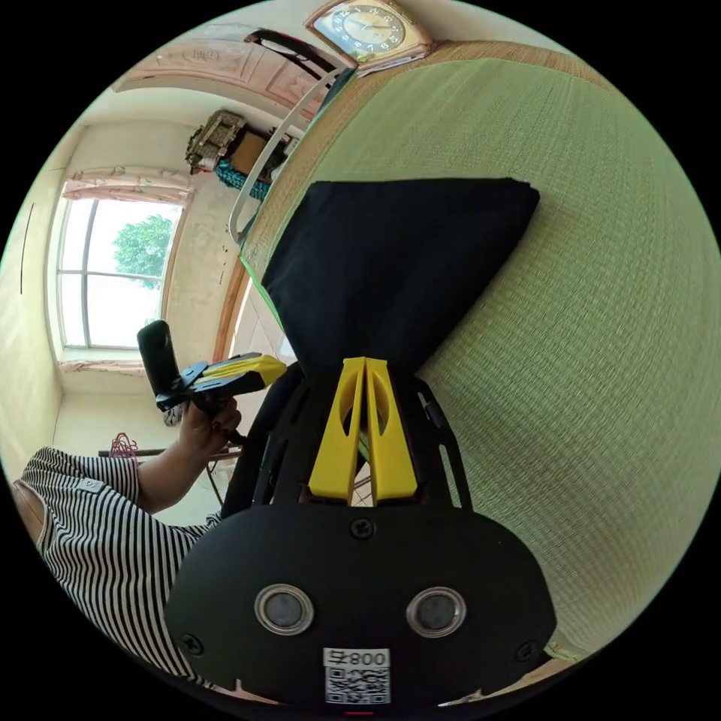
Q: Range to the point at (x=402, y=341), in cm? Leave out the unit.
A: 19.3
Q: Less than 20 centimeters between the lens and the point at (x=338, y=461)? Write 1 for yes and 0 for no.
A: 1
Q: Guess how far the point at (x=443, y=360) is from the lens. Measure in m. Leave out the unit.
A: 0.190
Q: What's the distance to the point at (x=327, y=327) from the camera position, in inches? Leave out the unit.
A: 9.4
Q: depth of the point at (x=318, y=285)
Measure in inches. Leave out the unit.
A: 10.1
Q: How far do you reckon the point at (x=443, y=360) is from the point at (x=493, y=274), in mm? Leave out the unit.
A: 92
